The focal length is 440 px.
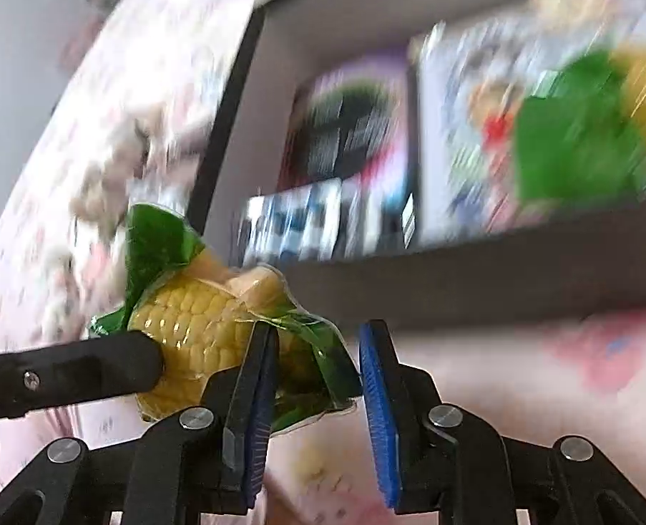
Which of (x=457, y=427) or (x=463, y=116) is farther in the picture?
(x=463, y=116)

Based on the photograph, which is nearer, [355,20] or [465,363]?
[465,363]

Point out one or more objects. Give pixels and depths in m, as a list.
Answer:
- box [534, 279]: 0.155 m

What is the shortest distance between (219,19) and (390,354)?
585mm

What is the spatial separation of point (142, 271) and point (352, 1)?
0.856 feet

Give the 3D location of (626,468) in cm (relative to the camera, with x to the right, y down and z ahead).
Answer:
(14.0, 9.9, 15.3)

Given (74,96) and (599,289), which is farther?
(74,96)

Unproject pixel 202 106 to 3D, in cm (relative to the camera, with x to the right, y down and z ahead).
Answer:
(-13.6, -17.4, 46.1)

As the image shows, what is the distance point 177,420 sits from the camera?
0.078m

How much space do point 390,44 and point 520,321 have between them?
19.8 centimetres

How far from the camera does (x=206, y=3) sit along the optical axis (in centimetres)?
60.3

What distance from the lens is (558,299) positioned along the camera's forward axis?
0.170m

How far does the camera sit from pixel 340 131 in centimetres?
26.9

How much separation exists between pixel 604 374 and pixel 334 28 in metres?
0.302

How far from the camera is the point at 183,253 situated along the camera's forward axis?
14.1cm

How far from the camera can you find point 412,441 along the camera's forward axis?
7.6 centimetres

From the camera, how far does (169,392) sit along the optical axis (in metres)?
0.127

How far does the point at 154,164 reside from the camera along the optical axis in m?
0.402
